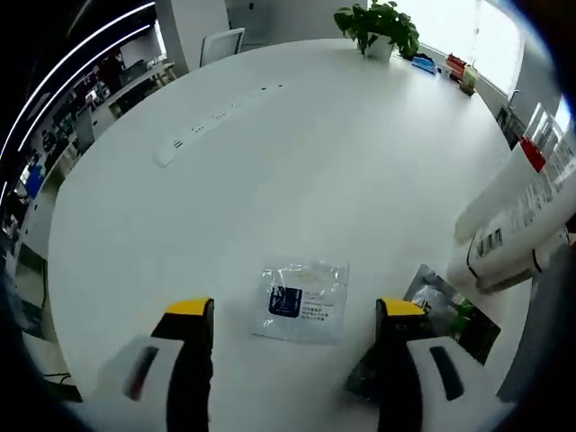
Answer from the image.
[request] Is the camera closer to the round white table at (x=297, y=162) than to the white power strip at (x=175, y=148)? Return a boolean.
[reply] true
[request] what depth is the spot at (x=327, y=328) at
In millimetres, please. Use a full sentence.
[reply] The z-distance from the camera to the spot at (x=327, y=328) is 120 millimetres.
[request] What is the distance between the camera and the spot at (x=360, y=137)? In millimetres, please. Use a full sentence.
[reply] The range from the camera to the spot at (x=360, y=137) is 224 millimetres.
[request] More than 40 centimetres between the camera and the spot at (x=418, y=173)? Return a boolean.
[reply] false
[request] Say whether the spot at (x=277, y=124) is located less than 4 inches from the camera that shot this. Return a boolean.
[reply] false
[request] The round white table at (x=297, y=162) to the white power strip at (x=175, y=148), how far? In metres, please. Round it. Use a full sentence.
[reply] The segment joining the round white table at (x=297, y=162) and the white power strip at (x=175, y=148) has a length of 0.19 metres.
